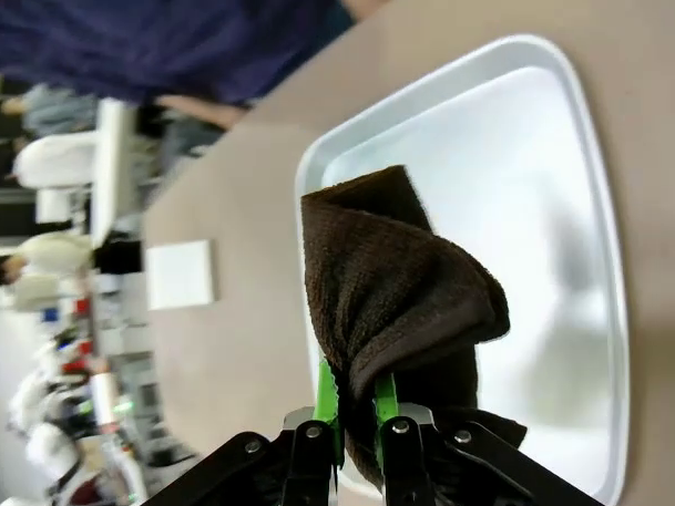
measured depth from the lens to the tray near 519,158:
26.3 cm
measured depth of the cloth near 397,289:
11.6 cm
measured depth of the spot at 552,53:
21.6 cm
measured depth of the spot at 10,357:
340.2 cm
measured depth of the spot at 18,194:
374.1 cm
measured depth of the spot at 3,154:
296.9 cm
